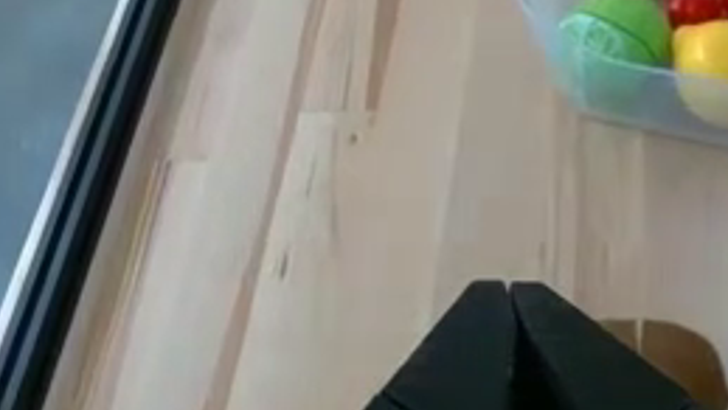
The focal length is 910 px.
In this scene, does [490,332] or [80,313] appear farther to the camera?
[80,313]

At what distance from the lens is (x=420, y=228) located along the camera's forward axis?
42.3cm

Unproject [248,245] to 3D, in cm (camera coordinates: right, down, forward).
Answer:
(-5.5, 1.9, 44.7)

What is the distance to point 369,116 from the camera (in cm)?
45.9

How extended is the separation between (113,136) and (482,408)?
1.497 ft

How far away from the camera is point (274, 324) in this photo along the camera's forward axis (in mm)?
424

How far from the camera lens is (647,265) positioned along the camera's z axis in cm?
38.1

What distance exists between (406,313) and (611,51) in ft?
0.486

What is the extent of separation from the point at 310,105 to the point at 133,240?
11.2cm

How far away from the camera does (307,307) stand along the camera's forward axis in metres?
0.423

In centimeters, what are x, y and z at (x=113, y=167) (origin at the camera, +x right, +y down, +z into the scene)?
(-13.2, -2.1, 49.7)

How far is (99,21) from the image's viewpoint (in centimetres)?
179.1

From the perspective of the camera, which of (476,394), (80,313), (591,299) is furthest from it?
(80,313)

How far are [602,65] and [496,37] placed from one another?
0.080 metres

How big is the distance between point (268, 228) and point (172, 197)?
0.059 meters

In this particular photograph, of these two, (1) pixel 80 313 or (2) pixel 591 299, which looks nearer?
(2) pixel 591 299

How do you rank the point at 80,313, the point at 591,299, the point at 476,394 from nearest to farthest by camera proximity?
the point at 476,394, the point at 591,299, the point at 80,313

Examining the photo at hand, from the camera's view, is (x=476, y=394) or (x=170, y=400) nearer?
(x=476, y=394)

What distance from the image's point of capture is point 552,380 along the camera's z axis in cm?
8.0

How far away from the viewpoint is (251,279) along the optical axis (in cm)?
43.9

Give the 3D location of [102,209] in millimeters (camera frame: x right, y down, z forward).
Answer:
(-135, 2, 488)

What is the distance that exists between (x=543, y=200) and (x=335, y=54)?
0.473 ft

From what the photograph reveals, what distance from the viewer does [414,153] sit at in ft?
1.447
